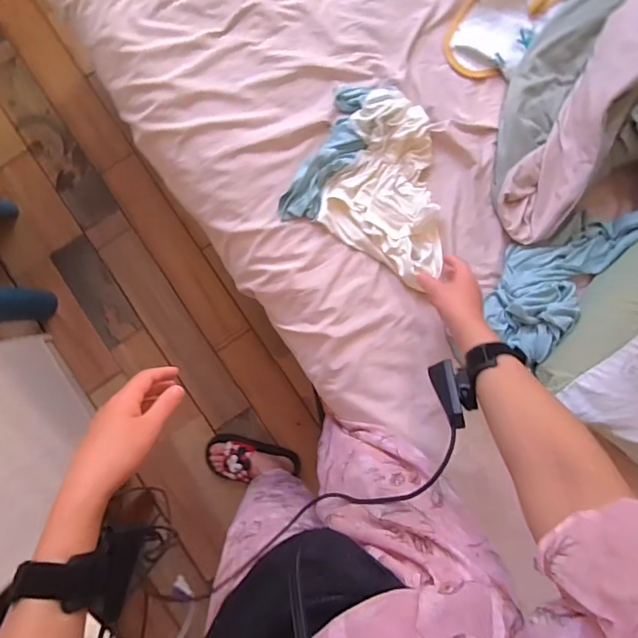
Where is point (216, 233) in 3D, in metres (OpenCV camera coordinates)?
(-0.168, -0.145, 0.728)

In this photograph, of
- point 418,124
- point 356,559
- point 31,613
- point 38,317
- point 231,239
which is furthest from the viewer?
point 38,317

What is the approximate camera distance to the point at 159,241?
125.0 cm

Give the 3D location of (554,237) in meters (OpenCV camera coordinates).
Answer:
(0.370, -0.134, 0.693)

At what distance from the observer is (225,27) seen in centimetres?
66.1

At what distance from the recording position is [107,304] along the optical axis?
49.35 inches

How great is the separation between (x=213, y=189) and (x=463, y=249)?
40.8 centimetres

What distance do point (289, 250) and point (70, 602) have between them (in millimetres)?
473

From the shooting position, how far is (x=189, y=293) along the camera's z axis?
4.143 feet

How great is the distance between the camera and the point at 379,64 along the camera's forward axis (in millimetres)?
680

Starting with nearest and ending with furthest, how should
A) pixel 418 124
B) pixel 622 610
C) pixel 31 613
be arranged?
pixel 622 610, pixel 31 613, pixel 418 124

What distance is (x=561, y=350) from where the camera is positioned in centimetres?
65.9

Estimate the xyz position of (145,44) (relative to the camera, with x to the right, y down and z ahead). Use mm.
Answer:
(-271, -433, 654)

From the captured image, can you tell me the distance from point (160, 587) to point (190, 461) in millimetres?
302

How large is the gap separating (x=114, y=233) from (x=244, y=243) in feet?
2.305

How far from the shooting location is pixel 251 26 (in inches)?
26.04

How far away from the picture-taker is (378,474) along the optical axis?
0.598 metres

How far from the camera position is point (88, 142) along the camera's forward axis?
47.20 inches

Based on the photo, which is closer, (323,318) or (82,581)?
(82,581)

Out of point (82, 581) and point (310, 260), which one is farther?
point (310, 260)

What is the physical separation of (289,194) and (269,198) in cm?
4.5

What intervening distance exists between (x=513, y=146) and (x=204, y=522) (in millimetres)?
1176

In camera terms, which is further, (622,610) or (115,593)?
(115,593)
